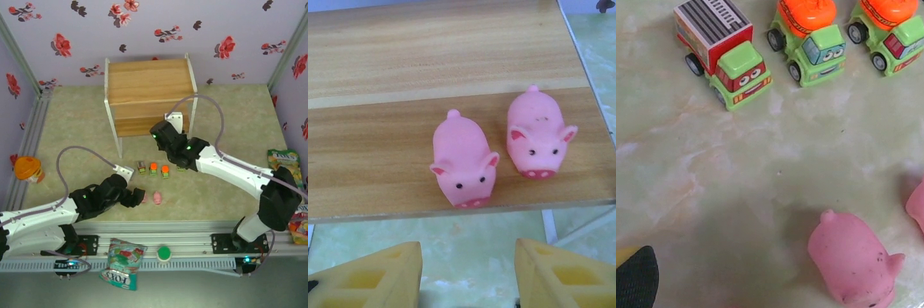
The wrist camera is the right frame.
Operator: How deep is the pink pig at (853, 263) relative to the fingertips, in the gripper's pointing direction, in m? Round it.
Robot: Close to 0.03m.
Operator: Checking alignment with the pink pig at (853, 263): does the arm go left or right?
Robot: Confirmed: right.
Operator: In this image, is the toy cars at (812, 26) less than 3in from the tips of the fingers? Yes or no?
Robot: No
